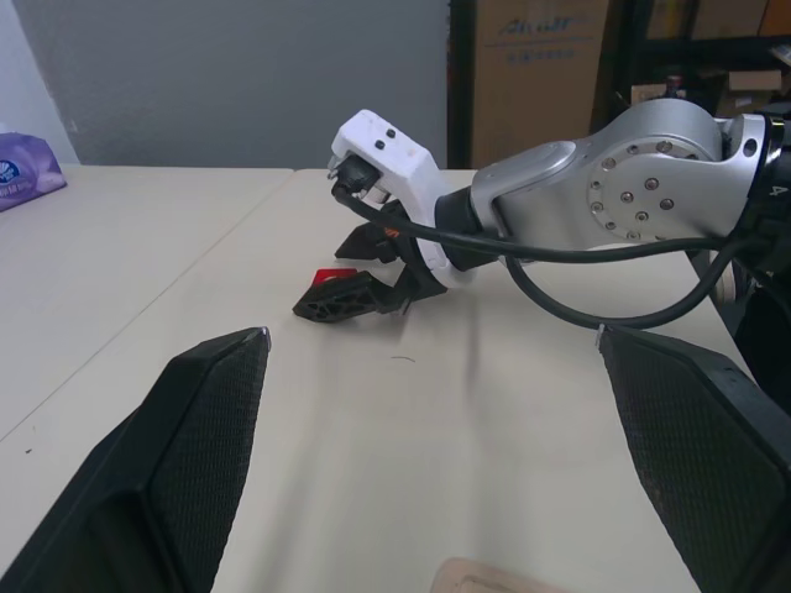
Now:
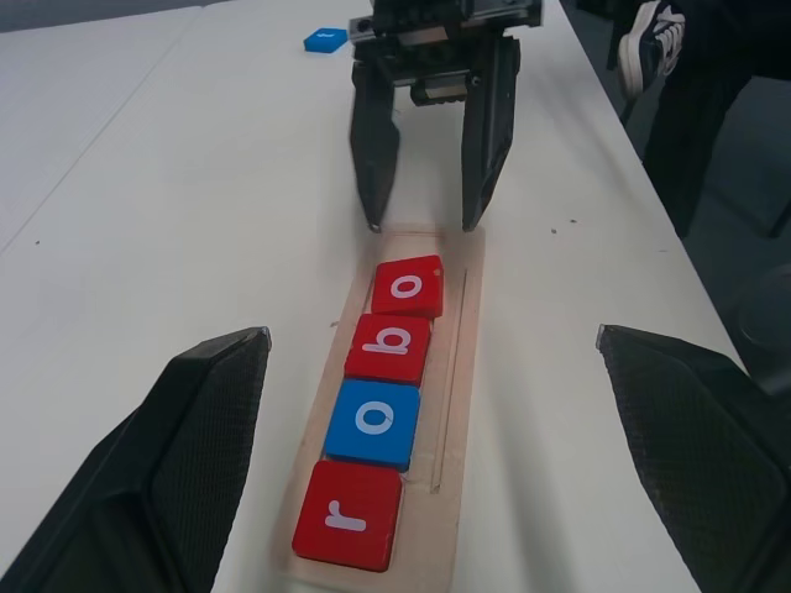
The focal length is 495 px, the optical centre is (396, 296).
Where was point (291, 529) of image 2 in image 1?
out of view
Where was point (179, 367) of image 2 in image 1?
on the gripper
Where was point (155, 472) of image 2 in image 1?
on the gripper
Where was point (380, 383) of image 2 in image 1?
out of view
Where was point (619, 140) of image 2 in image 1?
hidden
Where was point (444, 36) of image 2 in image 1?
moved
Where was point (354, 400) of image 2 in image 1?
out of view
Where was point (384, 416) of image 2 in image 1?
out of view
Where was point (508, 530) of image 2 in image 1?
out of view
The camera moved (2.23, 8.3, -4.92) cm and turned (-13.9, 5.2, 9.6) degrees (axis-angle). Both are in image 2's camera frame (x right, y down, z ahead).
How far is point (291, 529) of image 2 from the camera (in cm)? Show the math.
Match in image 1: out of view, so can't triangulate
Estimated depth ≈ 16.4 cm
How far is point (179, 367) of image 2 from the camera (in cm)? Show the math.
Match in image 1: it moves with the camera, so can't triangulate
Estimated depth ≈ 7.7 cm
